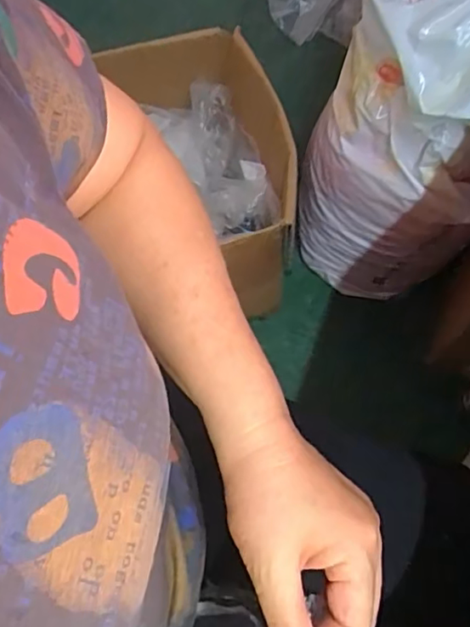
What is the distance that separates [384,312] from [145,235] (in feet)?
3.173

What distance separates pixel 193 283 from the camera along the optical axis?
0.340 meters

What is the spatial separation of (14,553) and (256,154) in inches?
43.86

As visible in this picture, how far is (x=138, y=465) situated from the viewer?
0.729 feet

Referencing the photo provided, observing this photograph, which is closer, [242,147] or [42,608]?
[42,608]

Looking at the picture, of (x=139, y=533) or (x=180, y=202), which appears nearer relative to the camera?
(x=139, y=533)

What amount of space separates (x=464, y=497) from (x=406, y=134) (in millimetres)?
547

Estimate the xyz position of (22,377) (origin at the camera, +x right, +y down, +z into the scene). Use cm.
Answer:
(-7.0, 2.1, 17.9)

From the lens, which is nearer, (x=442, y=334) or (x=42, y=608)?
(x=42, y=608)

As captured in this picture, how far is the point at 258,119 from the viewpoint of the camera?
1.170m

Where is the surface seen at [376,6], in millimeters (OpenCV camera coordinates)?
(193, -420, 742)

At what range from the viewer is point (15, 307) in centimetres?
17.6

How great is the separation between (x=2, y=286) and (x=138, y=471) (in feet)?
0.311

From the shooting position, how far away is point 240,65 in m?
1.118

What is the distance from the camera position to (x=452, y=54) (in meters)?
0.687

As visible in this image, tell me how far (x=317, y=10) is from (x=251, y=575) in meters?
1.000

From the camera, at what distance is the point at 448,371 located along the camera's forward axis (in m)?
1.105

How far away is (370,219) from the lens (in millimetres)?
987

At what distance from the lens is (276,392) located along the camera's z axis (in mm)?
329

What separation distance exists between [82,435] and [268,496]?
133mm

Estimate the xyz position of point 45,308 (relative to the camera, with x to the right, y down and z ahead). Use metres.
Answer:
(-0.064, -0.002, 0.186)

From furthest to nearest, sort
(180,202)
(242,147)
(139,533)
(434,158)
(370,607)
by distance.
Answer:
1. (242,147)
2. (434,158)
3. (180,202)
4. (370,607)
5. (139,533)

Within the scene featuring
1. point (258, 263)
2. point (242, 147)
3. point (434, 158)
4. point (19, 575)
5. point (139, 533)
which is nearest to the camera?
point (19, 575)
